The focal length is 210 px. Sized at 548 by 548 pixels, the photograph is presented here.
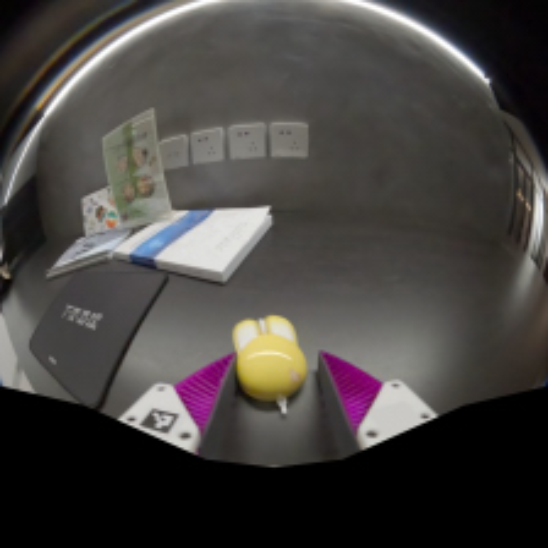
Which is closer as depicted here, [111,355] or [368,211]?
[111,355]

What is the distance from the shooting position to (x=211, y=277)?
30.4 centimetres

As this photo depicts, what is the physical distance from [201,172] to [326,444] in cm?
59.5

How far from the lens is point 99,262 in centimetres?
37.4

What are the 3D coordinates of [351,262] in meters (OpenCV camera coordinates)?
(0.129, -0.017, 0.345)

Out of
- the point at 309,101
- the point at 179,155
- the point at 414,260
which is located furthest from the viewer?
the point at 179,155

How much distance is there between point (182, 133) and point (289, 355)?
0.571m

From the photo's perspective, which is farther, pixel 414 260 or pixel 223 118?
pixel 223 118

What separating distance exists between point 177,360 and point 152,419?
146 mm

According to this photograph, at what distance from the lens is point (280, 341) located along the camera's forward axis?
0.165 meters

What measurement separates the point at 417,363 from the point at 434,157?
0.557 m

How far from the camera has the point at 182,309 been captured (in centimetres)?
26.3

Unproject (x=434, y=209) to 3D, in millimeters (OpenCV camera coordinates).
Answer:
(479, -192, 484)

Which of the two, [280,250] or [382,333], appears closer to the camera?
[382,333]

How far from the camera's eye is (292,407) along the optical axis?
0.160 meters

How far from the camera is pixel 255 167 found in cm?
48.4

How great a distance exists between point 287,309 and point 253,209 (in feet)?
0.907

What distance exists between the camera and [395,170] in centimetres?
44.5

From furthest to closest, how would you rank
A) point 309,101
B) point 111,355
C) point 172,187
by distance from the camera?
point 172,187 → point 309,101 → point 111,355

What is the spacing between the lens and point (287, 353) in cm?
15.7

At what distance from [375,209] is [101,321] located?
2.128 ft

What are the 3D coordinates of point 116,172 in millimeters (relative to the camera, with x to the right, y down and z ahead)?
(-443, -282, 418)

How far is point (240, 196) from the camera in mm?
531
